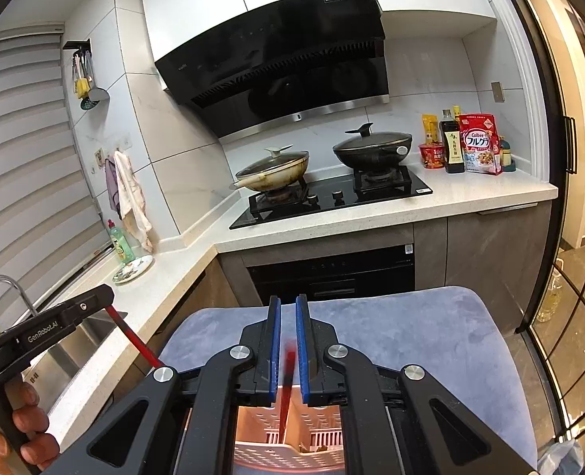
please estimate depth for point (438,246)
Reply in plain English. Looking through the camera, point (438,246) is about 680 mm away.
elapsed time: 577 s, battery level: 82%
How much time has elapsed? The elapsed time is 577 s.
Next: depth of point (450,153) minus depth of the basket at (287,450). Reply in plain English. The depth gap between the basket at (287,450) and the farther point (450,153) is 632 mm.
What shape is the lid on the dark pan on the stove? The lid is round and slightly domed.
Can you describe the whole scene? This is a kitchen with pale counters, a gas stove holding two lidded pans, and a large black range hood above it. A table with a grey-blue top stands in front, with an orange-pink basket on it. Dark gripper parts and a hand reach in from the bottom of the view.
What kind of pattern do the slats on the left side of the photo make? They make a pattern of wide, parallel grey stripes.
